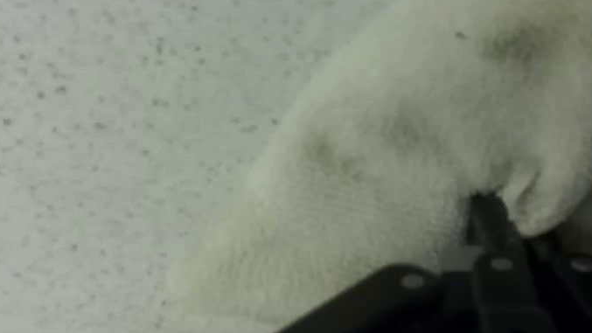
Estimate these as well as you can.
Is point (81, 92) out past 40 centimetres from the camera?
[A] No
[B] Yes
[A]
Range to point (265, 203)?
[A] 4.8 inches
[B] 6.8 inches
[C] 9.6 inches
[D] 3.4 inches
[B]
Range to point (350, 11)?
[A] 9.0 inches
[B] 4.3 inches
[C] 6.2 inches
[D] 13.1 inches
[C]
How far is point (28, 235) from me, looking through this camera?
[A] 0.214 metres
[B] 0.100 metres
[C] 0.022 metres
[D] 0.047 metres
[A]
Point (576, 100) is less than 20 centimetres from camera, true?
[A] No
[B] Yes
[B]
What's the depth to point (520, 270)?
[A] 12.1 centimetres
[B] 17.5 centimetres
[A]
